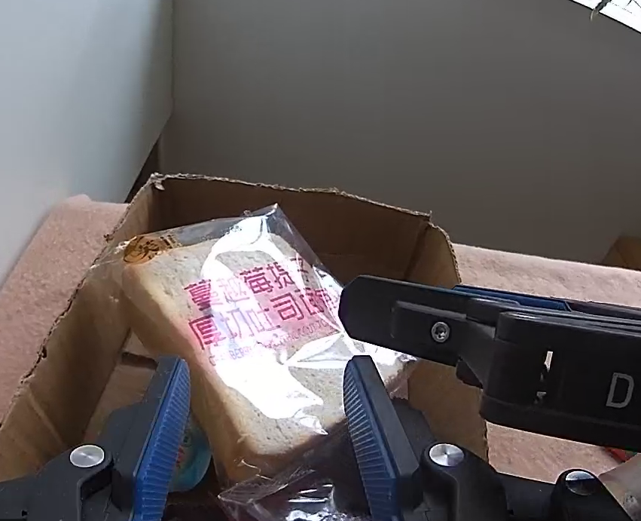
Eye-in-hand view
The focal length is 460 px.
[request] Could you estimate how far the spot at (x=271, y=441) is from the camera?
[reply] Approximately 140 mm.
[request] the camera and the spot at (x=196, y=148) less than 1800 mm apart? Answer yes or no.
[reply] Yes.
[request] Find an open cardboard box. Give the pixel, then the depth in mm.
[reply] (x=364, y=228), 257 mm
